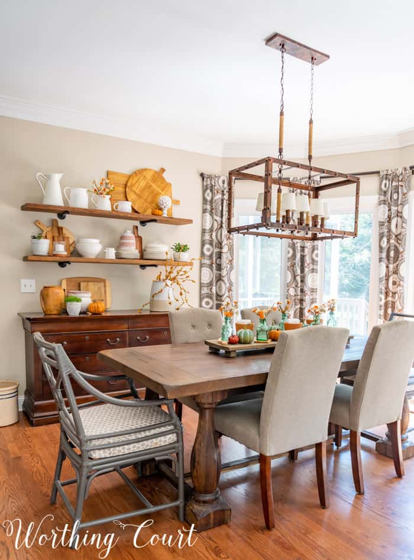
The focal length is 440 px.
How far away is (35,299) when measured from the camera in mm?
4086

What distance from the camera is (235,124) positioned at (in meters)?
4.49

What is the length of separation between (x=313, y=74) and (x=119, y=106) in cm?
177

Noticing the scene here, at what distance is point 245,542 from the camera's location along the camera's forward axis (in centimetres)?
209

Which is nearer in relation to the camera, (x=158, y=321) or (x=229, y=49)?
(x=229, y=49)

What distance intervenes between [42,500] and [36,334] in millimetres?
949

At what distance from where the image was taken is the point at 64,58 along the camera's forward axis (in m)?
3.11

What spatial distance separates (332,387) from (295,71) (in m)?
2.30

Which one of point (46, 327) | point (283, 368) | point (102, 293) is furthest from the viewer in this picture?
point (102, 293)

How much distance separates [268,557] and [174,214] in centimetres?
354

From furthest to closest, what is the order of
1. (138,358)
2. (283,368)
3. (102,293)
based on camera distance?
(102,293) > (138,358) > (283,368)

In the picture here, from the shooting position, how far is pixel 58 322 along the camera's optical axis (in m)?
3.72

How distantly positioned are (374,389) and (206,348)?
1095mm

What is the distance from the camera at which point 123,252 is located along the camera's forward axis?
14.2 ft

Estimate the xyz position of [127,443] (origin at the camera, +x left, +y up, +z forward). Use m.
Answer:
(0.38, -0.77, 2.08)

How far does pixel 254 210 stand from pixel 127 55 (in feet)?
8.33

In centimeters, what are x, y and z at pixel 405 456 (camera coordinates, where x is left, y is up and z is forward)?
(-140, -125, 310)

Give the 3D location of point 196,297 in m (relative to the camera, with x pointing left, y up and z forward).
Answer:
(0.12, -0.20, 5.05)

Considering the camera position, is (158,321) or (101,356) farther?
(158,321)

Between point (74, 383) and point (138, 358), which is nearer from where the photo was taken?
point (138, 358)

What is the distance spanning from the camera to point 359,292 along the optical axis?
500 cm

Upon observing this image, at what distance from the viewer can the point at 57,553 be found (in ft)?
6.54

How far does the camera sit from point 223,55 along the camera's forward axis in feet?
9.97
